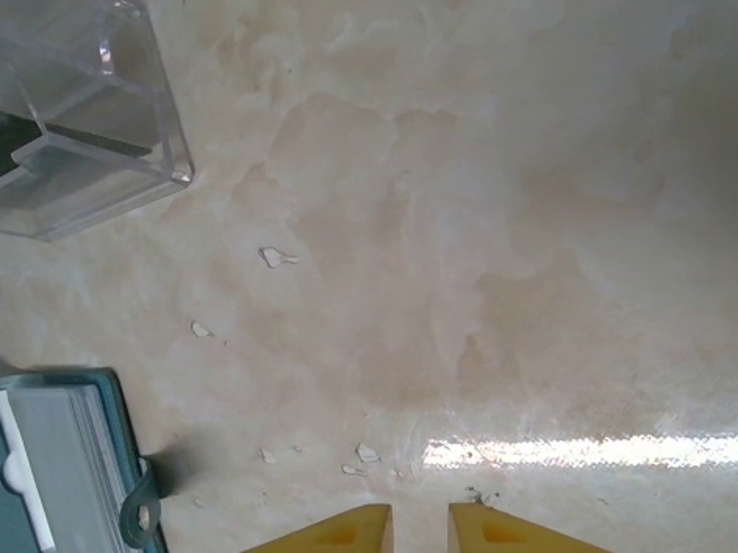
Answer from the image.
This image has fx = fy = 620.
Prompt: Pixel column 271, row 52 and pixel column 705, row 488: which is further from the camera?
Response: pixel column 271, row 52

Prompt: Checking: how far is pixel column 102, row 136 from my camera right now?
Response: 21.8 centimetres

Prompt: Range to pixel column 583, row 197?
Response: 14.6 centimetres

Prompt: From where this photo was taken, how far away is pixel column 304, row 194?
Response: 19.6 centimetres

